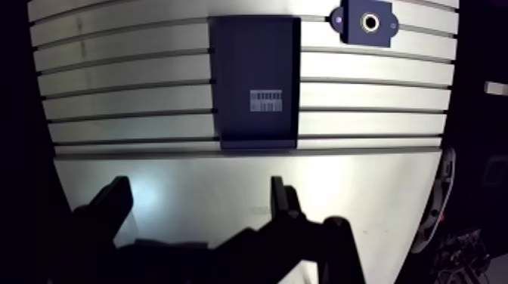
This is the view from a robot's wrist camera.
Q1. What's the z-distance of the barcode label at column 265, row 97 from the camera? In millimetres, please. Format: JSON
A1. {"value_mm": 457}

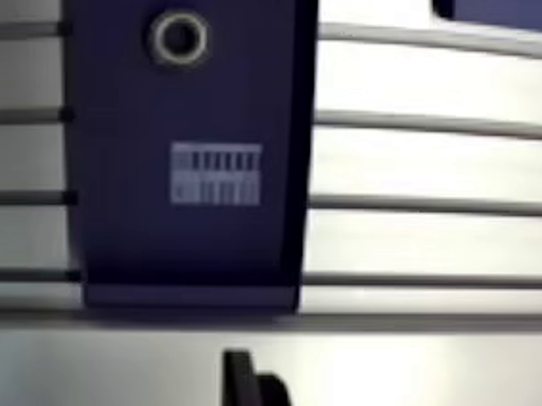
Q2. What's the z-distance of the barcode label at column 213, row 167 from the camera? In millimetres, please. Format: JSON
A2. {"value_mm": 412}

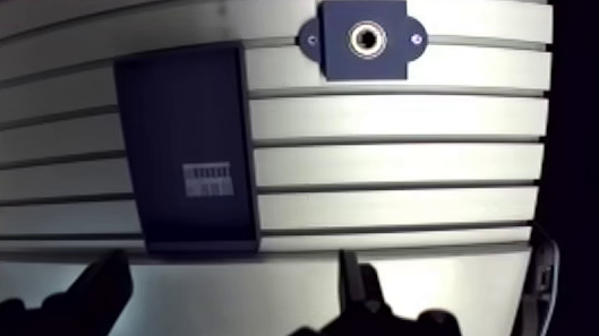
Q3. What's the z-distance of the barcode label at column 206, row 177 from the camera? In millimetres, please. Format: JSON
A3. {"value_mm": 435}

